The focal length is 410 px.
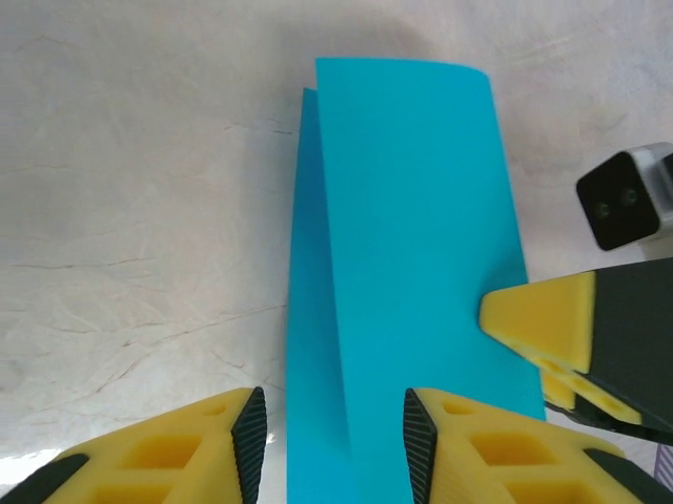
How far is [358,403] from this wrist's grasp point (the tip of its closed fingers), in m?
0.062

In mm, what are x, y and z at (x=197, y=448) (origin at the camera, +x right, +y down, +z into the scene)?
(-22, 32, 66)

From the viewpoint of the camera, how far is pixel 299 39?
0.188 m

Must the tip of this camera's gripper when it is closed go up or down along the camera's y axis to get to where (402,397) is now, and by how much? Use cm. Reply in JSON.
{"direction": "down", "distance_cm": 1.9}

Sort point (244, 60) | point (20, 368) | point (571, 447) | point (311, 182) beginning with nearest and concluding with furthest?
1. point (571, 447)
2. point (20, 368)
3. point (244, 60)
4. point (311, 182)

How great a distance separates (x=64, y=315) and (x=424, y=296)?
132 mm

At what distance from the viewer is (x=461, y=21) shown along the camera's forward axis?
9.82 inches

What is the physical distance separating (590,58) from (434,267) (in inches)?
12.05

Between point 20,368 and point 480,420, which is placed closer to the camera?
point 480,420

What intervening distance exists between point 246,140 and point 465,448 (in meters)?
0.151

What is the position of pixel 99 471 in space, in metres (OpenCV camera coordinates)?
(-0.033, 0.031, 0.058)

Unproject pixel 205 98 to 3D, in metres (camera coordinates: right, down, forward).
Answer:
(-0.051, -0.063, 0.167)

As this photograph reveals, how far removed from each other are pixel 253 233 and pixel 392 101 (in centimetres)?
8.2

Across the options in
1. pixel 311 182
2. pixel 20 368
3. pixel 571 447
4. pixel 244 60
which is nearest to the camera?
pixel 571 447

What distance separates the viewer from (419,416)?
0.079 m

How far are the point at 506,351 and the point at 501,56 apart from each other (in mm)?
210

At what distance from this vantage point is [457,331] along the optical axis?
16.1 centimetres

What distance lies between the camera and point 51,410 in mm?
145

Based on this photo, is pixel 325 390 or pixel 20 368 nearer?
pixel 20 368

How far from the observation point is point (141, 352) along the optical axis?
0.160 m

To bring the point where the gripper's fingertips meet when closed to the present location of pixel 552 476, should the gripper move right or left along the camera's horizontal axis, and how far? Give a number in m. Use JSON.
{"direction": "right", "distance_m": 0.029}

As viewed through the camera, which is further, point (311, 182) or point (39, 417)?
point (311, 182)

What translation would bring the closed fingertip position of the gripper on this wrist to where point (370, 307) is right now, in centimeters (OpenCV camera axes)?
(1.4, -1.5, 6.5)

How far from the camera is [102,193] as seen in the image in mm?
148

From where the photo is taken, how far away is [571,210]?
13.64 inches

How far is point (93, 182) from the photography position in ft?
0.480
